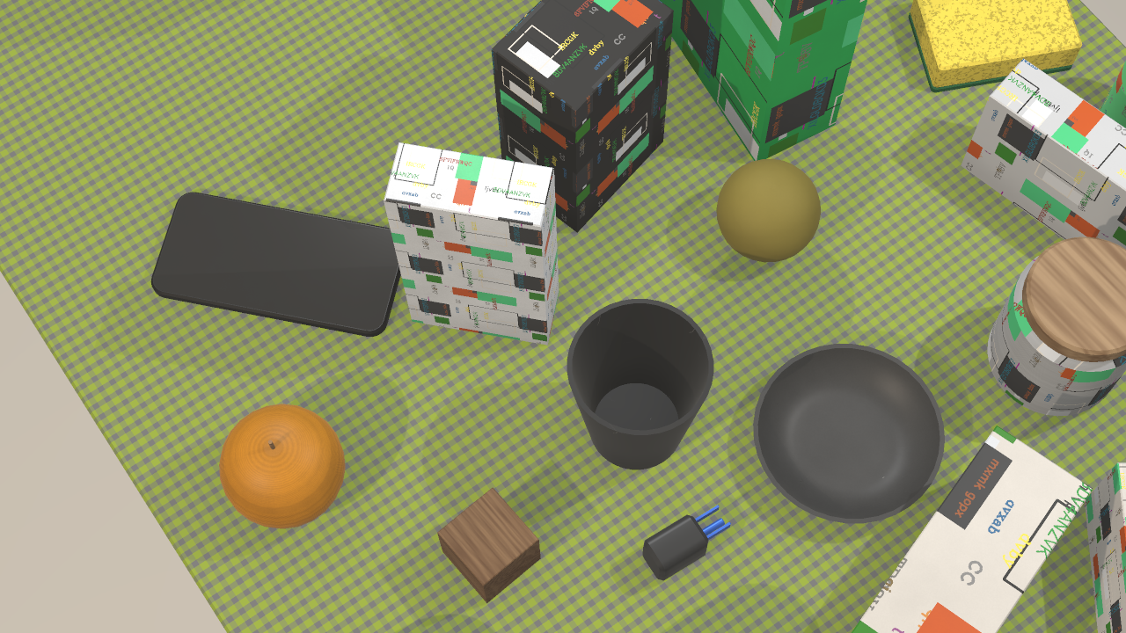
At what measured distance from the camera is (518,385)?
1.123m

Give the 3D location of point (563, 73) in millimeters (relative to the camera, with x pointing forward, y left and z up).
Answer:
(1027, 0, 142)

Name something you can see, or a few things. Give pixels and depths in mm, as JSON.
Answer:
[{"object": "box", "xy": [584, 95], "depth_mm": 1021}, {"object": "charger", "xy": [680, 544], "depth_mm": 1049}]

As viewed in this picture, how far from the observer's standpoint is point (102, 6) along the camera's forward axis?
1241 millimetres

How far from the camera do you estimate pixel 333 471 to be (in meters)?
1.050

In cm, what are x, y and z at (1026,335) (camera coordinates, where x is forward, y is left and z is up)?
(104.3, -27.5, -1.1)

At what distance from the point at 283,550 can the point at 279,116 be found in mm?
307

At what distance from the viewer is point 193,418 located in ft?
3.666

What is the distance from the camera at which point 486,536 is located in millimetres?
1040

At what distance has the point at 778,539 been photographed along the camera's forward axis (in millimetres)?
1081

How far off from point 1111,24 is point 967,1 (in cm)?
90.9

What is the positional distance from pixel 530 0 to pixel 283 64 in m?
0.178

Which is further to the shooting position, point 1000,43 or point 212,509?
point 1000,43

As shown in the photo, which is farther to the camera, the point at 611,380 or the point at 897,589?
the point at 611,380

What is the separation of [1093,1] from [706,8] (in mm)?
1057

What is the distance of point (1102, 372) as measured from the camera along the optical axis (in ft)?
3.401

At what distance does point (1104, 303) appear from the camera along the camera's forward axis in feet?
3.378

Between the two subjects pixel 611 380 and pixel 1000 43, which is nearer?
pixel 611 380
